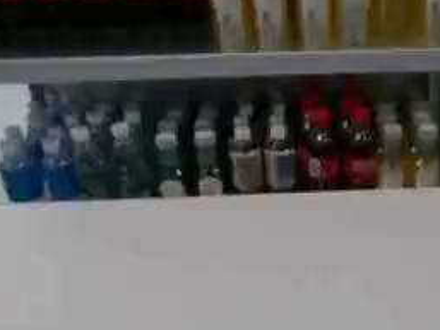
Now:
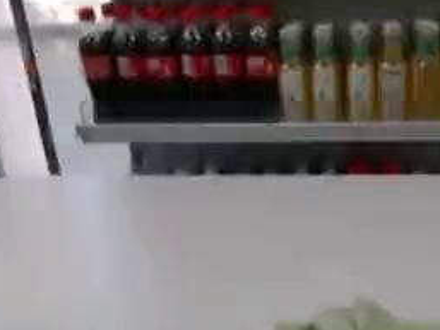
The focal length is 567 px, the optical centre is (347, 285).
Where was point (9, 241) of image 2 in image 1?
out of view
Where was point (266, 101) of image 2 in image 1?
[194, 25]
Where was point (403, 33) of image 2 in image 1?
out of view
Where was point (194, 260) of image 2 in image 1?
out of view
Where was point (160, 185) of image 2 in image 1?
[47, 227]
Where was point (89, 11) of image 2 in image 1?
out of view
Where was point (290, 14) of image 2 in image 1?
out of view
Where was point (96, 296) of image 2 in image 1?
out of view
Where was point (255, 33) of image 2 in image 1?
out of view
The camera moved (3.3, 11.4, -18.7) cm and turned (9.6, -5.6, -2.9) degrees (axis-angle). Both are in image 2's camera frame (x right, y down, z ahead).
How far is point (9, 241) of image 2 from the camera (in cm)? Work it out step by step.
Match in image 1: out of view, so can't triangulate
Depth: about 42.4 cm
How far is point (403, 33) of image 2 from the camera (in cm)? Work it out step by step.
Match in image 1: out of view, so can't triangulate
Depth: about 121.6 cm
